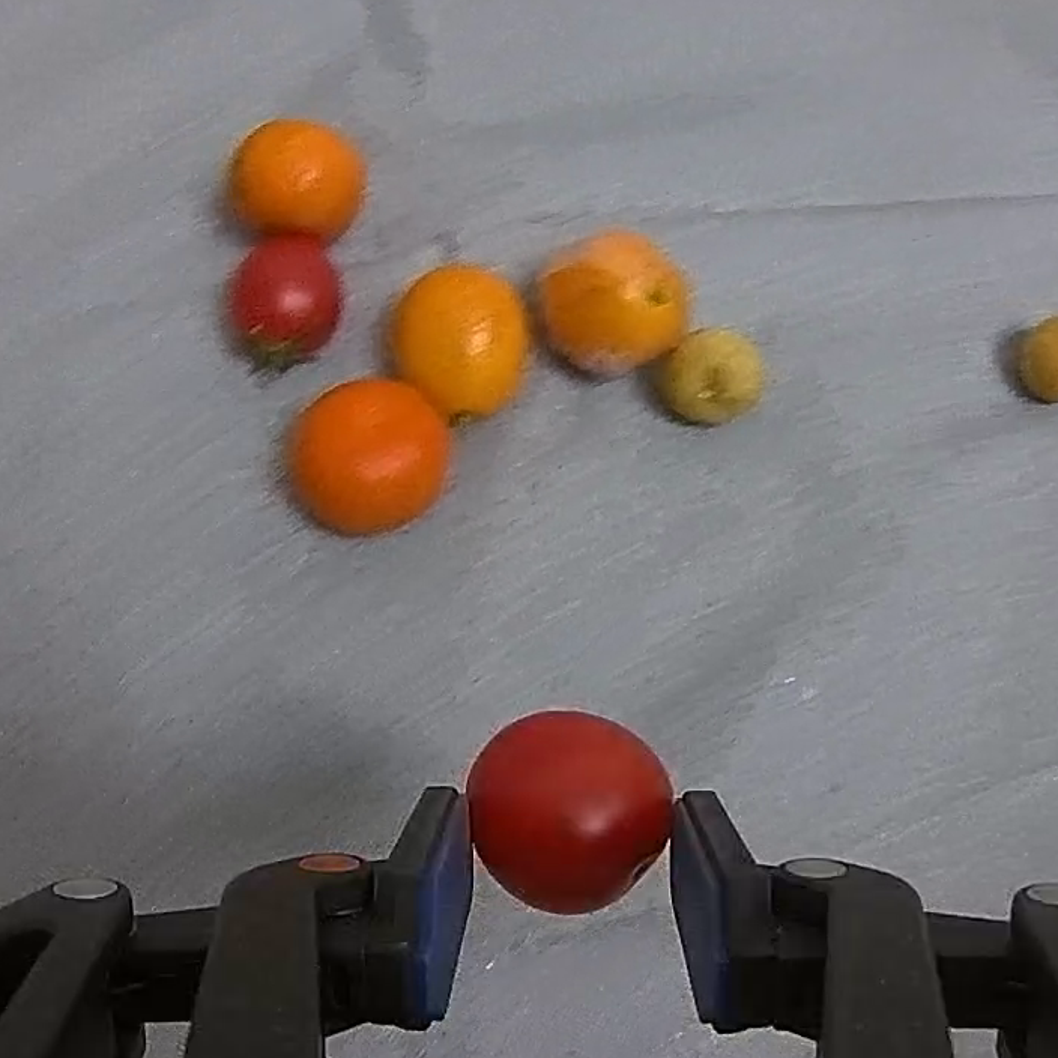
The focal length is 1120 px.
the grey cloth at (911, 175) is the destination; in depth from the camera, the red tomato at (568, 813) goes farther
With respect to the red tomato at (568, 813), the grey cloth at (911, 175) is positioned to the right in the frame.
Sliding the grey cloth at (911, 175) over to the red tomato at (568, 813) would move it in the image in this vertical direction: down.
